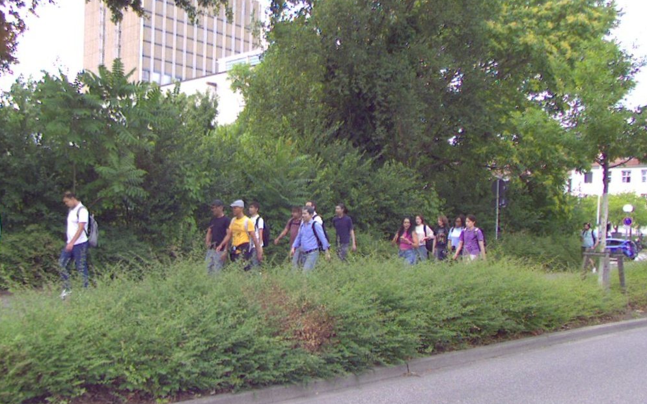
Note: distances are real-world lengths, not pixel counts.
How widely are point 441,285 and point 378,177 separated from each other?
1066cm

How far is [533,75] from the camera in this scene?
20.8 m

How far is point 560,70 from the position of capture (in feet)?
46.4

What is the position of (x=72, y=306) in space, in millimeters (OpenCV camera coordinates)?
(-2096, 841, 5131)

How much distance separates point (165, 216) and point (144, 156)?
136 centimetres

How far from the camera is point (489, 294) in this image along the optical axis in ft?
27.7

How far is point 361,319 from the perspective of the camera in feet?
22.3

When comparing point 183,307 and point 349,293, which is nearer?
point 183,307

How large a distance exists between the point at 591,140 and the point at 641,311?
3.15 m

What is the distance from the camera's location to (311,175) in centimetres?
1791

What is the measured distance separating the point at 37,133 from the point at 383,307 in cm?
857

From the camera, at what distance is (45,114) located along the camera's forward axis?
35.1ft

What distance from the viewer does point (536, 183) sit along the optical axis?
28.1 meters

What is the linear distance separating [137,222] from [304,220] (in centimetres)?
378

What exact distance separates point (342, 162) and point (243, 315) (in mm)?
12996

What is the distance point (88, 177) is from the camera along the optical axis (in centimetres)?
1209

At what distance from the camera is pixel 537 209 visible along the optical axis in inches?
1019

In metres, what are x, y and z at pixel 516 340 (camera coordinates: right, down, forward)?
(2.45, 1.74, 8.84)

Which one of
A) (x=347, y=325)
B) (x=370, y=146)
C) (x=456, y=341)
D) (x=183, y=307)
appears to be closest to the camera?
(x=183, y=307)

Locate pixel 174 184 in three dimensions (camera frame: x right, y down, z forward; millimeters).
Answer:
(-2991, -348, 12743)

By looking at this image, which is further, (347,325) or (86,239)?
(86,239)

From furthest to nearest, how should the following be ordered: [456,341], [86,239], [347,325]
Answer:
[86,239], [456,341], [347,325]
